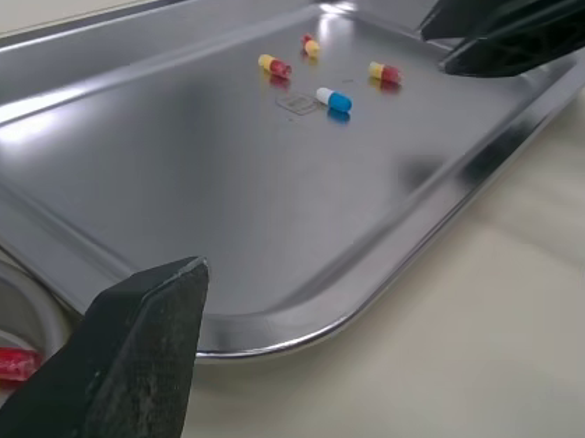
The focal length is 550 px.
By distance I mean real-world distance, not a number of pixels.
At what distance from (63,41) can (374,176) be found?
157 mm

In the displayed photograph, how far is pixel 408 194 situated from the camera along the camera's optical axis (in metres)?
0.211

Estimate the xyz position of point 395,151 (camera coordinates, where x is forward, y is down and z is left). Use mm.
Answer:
(238, -30, -46)

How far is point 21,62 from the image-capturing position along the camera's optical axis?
250 millimetres

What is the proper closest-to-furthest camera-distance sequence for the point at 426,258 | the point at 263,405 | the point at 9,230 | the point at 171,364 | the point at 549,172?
1. the point at 171,364
2. the point at 263,405
3. the point at 9,230
4. the point at 426,258
5. the point at 549,172

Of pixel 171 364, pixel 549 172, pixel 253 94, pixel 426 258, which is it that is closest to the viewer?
pixel 171 364

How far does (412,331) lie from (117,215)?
0.350 ft

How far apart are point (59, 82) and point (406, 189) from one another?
0.165 meters

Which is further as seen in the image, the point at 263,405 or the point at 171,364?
the point at 263,405

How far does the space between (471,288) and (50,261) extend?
0.404 feet

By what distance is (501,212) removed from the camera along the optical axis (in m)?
0.206

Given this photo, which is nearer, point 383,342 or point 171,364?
point 171,364

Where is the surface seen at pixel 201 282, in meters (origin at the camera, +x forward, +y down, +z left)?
(0.100, 0.011, 0.016)

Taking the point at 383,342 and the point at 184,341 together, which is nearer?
the point at 184,341

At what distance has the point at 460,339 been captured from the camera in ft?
0.516

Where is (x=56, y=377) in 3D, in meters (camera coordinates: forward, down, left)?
(0.064, 0.018, 0.026)

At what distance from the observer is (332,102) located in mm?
266

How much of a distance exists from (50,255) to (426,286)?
10.9cm

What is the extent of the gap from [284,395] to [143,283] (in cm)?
7.1

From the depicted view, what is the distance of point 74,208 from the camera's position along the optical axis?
0.197 m

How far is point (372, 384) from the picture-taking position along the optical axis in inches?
5.70

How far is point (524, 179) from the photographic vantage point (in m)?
0.225

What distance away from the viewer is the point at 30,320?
0.134 metres
